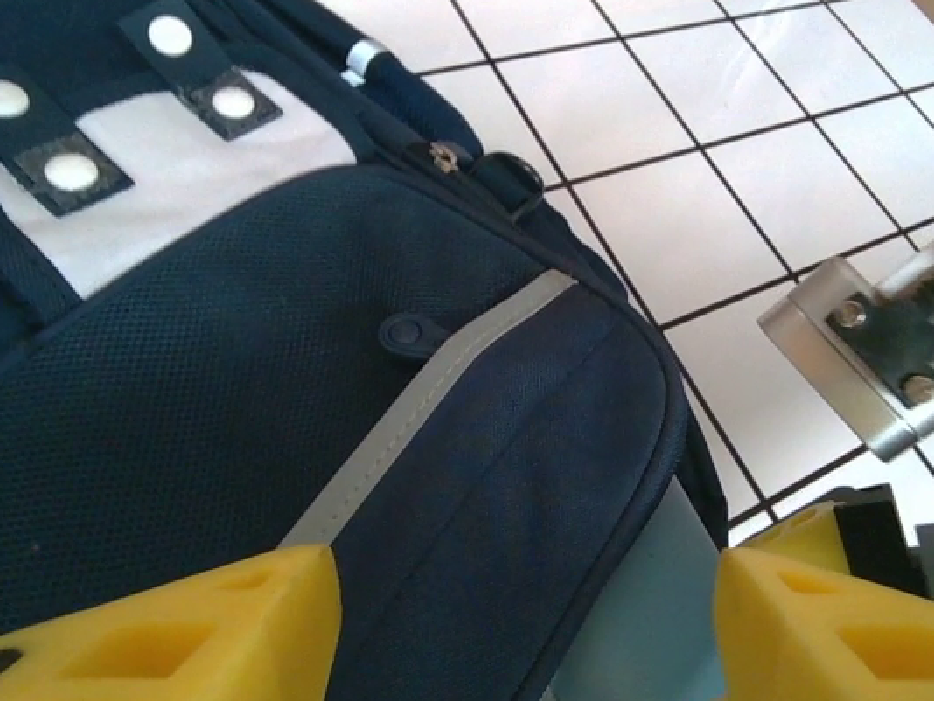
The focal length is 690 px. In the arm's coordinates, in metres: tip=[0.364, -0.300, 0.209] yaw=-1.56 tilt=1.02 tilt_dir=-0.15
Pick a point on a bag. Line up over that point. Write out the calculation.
Bag: at (174, 114)
Going straight down, the gripper lands at: (395, 679)
Error right in the picture ≈ -0.101 m
Error up in the picture ≈ 0.170 m
Picture right, in the arm's axes = (cos(yaw), sin(yaw)) = (cos(-1.56), sin(-1.56)) = (0.011, -1.000)
Picture up, in the arm's axes = (-sin(yaw), cos(yaw)) = (1.000, 0.011)
Move = error right × picture right + error up × picture up = -0.101 × (0.011, -1.000) + 0.170 × (1.000, 0.011) = (0.169, 0.103) m
New position = tip + move = (0.364, -0.300) + (0.169, 0.103) = (0.533, -0.197) m
Length of the move = √(0.169² + 0.103²) = 0.198 m
Lined up already (within 0.02 m)? 0.198 ≥ 0.02, so no
